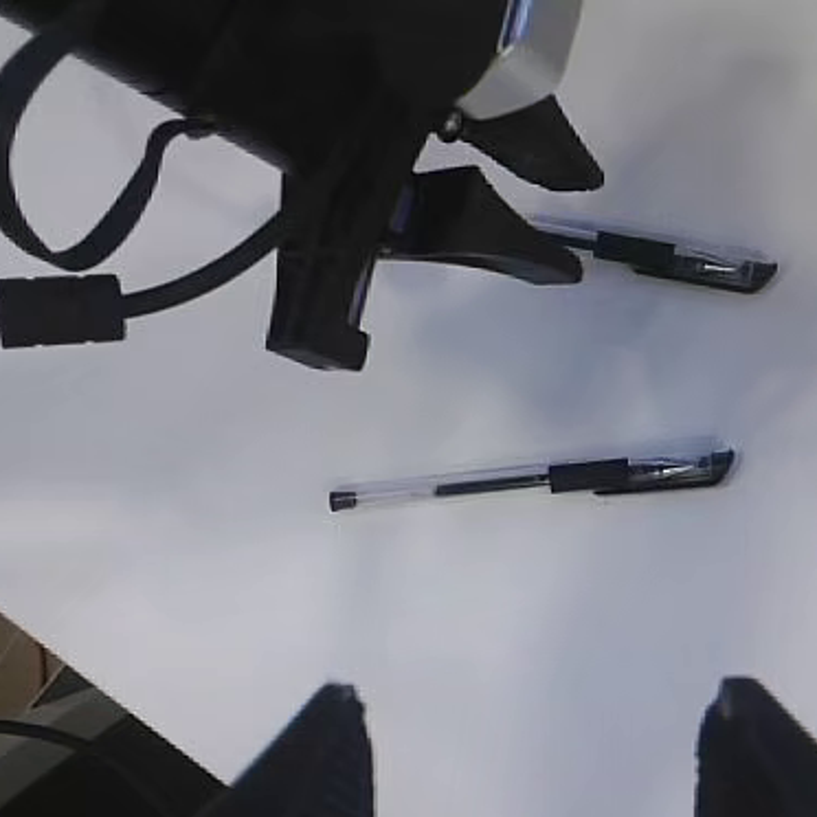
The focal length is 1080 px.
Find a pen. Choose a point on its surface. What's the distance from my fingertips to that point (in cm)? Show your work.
Where the fingertips would meet: pixel (527, 711), depth ≈ 12.1 cm
Pen: pixel (688, 471), depth ≈ 39.3 cm
Forward = object depth - fingertip depth = 39.3 - 12.1 = 27.2 cm
Right of the fingertips ≈ 5.6 cm
Down from the fingertips ≈ -3.1 cm
Straight-line distance = √(forward² + right² + down²) = √(27.2² + 5.6² + (-3.1)²) = 27.9 cm
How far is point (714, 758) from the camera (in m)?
0.108
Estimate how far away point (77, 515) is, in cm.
42.2
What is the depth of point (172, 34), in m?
0.227
